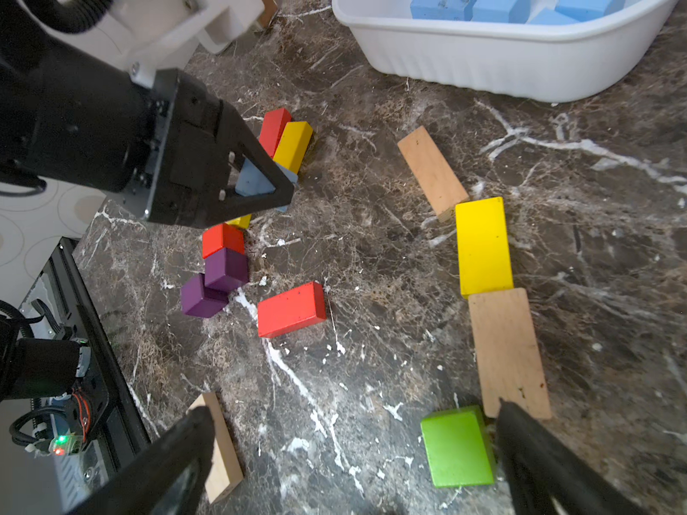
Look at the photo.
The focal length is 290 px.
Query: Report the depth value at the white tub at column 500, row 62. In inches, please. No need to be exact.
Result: 7 in
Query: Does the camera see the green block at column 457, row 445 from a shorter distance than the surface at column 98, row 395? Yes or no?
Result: yes
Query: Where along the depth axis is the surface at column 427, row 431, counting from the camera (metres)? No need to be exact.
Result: 0.15 m
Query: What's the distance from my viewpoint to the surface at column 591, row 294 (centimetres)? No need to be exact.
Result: 16 cm
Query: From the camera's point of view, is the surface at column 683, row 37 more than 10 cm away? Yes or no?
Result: yes
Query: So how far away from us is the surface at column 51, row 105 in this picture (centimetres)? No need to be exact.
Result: 12 cm
